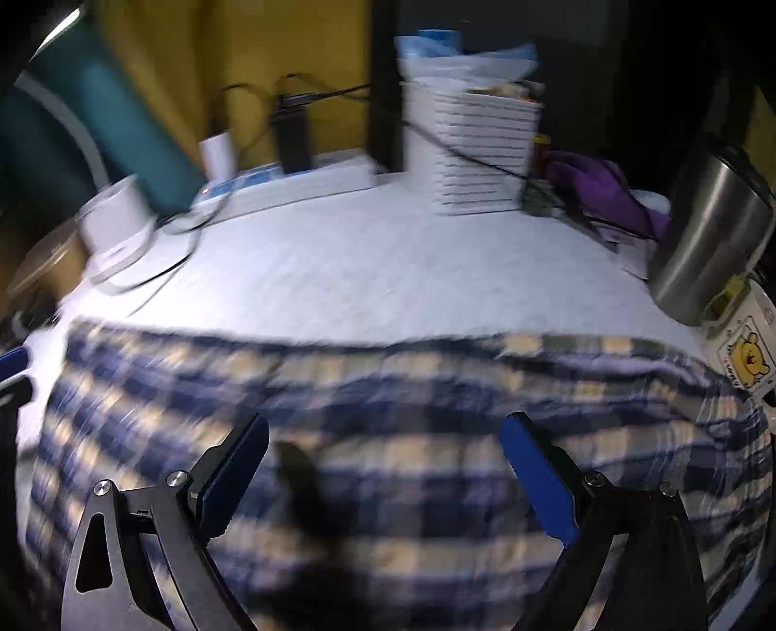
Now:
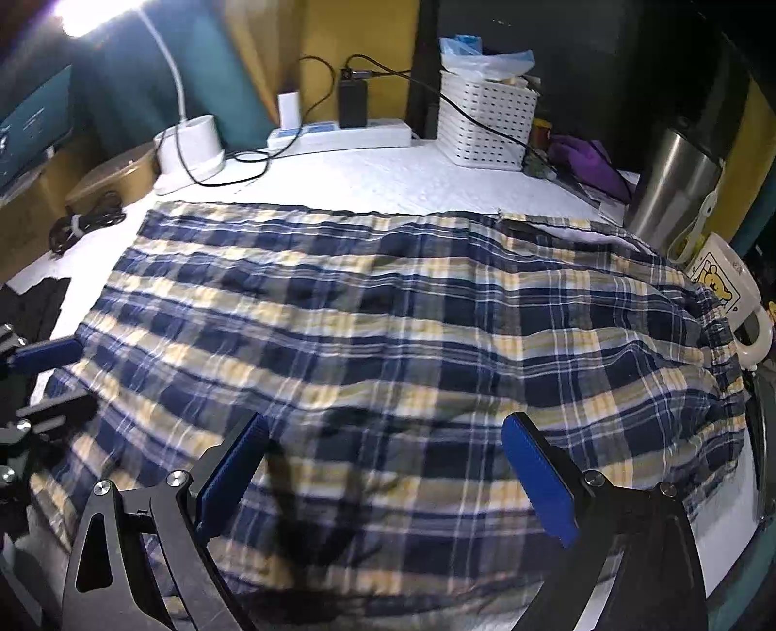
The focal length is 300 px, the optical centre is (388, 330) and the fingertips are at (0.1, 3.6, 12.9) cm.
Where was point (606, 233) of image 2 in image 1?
[651, 355]
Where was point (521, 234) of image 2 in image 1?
[531, 365]
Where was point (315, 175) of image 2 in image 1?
[259, 245]
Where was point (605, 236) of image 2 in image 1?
[649, 362]
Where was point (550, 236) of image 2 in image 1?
[574, 370]
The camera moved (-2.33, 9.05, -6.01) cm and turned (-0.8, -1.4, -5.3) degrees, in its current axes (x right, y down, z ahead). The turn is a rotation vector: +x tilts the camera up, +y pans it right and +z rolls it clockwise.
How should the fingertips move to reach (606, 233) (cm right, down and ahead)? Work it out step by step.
Match in image 1: (651, 355)
Lens distortion: too large to triangulate
Estimated depth ≈ 15.9 cm
Right of the camera ≈ 15.0 cm
Down from the camera ≈ -6.7 cm
Offset = (right, down, depth) − fingertips = (15.0, -6.7, 15.9) − (0.1, 3.6, 12.9) = (14.9, -10.3, 3.0) cm
Is that point where the fingertips would close? no
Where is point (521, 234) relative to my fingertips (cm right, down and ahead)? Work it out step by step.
Match in image 1: (531, 365)
Lens distortion: too large to triangulate
Estimated depth ≈ 18.9 cm
Right of the camera ≈ 9.3 cm
Down from the camera ≈ -6.8 cm
Offset = (right, down, depth) − fingertips = (9.3, -6.8, 18.9) − (0.1, 3.6, 12.9) = (9.2, -10.4, 6.0) cm
Is that point where the fingertips would close? no
